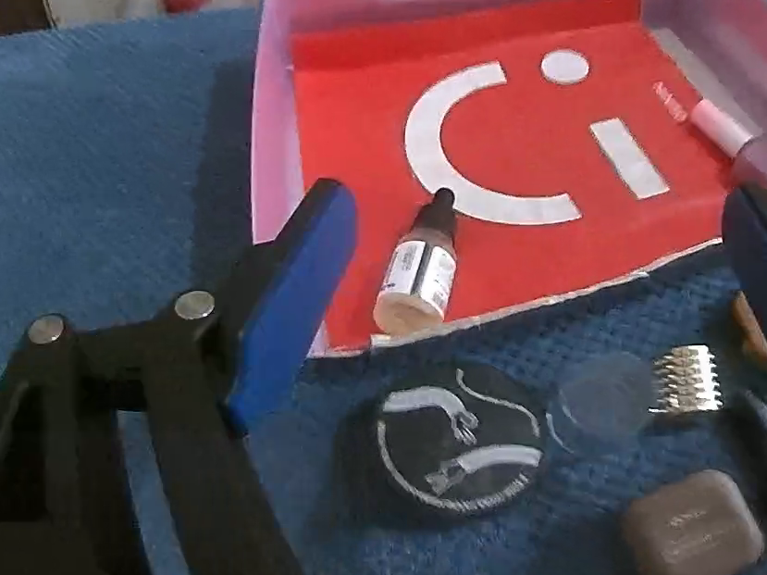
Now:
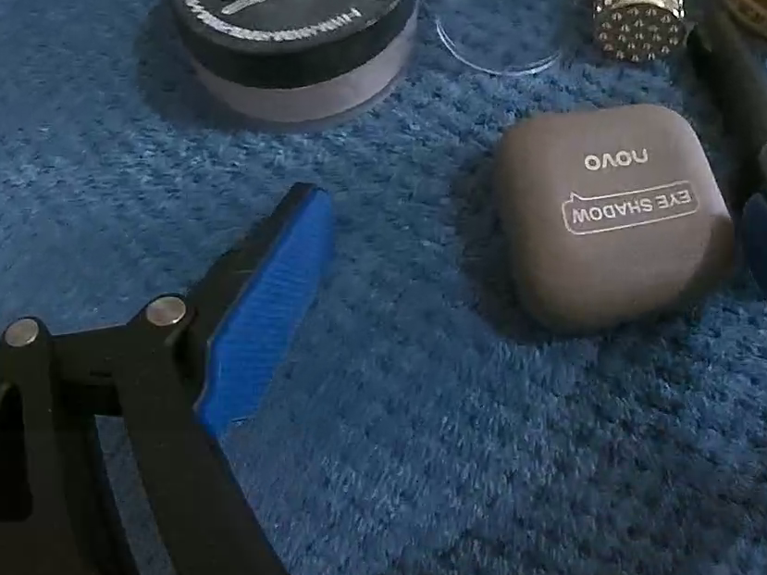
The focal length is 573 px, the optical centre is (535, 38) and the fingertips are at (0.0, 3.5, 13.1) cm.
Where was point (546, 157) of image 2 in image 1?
[646, 524]
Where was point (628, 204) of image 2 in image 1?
[701, 540]
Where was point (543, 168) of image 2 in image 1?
[647, 530]
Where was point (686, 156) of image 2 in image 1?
[731, 504]
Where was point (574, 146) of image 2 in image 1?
[661, 514]
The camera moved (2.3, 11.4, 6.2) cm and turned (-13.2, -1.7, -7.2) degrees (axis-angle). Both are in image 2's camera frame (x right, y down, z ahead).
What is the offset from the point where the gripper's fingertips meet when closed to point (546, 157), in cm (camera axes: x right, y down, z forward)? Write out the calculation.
Match in image 1: (646, 524)
Lens distortion: too large to triangulate
Depth ~ 11.6 cm
Right of the camera = (x - centre x) * depth / focal length = (546 - 535) * 11.6 / 573 = 0.2 cm
Down from the camera = (y - centre y) * depth / focal length = (157 - 38) * 11.6 / 573 = 2.4 cm
Offset = (right, down, depth) - fingertips = (0.2, 2.4, 11.6) - (0.0, 3.5, 13.1) = (0.2, -1.1, -1.5) cm
Is that point where the fingertips would close? maybe
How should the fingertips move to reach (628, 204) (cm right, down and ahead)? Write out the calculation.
Match in image 1: (701, 540)
Lens distortion: too large to triangulate
Depth ~ 11.1 cm
Right of the camera = (x - centre x) * depth / focal length = (628 - 535) * 11.1 / 573 = 1.8 cm
Down from the camera = (y - centre y) * depth / focal length = (204 - 38) * 11.1 / 573 = 3.2 cm
Offset = (right, down, depth) - fingertips = (1.8, 3.2, 11.1) - (0.0, 3.5, 13.1) = (1.8, -0.3, -2.0) cm
Is that point where the fingertips would close? yes
